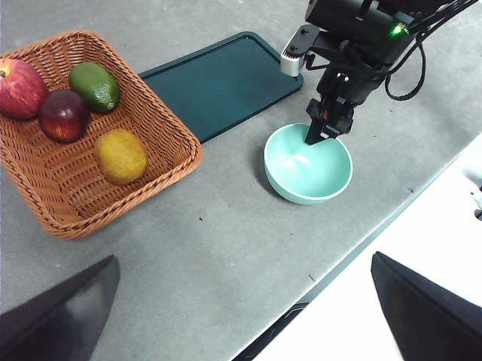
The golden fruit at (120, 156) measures 6 cm across.
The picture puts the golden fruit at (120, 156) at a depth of 41 cm.
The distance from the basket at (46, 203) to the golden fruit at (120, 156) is 9 cm.
